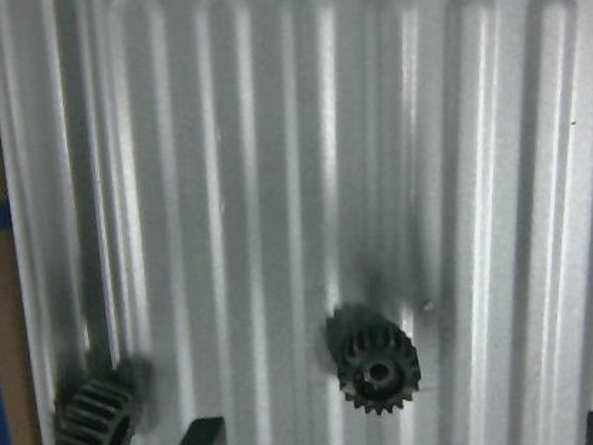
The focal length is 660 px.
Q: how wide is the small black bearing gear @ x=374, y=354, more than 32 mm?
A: No.
